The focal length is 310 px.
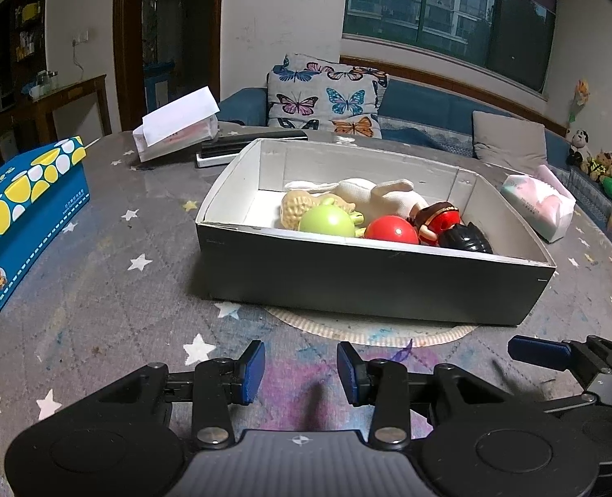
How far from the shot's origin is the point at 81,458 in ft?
0.124

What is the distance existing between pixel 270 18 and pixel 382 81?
84.3cm

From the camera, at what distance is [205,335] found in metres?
0.205

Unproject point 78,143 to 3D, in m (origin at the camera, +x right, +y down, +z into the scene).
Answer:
(-0.291, -0.143, 0.296)

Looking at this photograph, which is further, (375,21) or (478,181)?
(375,21)

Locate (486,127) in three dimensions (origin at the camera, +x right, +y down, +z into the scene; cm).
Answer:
(117.3, -81.5, 162.1)

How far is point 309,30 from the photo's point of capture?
5.243ft

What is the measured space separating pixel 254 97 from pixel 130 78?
1.264 metres

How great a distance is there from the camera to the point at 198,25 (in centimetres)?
269.1

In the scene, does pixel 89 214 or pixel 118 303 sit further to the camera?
pixel 89 214

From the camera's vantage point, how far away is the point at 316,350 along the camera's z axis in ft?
0.670

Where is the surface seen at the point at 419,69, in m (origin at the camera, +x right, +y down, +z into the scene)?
(0.856, -1.380, 1.915)

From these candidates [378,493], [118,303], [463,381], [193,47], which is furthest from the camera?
[193,47]

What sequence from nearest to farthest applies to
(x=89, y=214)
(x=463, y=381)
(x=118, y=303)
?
(x=463, y=381) → (x=118, y=303) → (x=89, y=214)

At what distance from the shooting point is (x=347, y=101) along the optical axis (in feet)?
4.919

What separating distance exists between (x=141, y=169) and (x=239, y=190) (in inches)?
9.96

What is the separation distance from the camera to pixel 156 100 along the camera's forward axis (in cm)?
270.7

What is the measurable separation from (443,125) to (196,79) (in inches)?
110.51

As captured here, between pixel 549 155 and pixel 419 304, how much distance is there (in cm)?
242.7

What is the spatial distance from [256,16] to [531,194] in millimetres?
1944

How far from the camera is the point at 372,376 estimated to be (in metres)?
0.104

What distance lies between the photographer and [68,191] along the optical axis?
29.7 centimetres

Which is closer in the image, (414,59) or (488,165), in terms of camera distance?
(488,165)
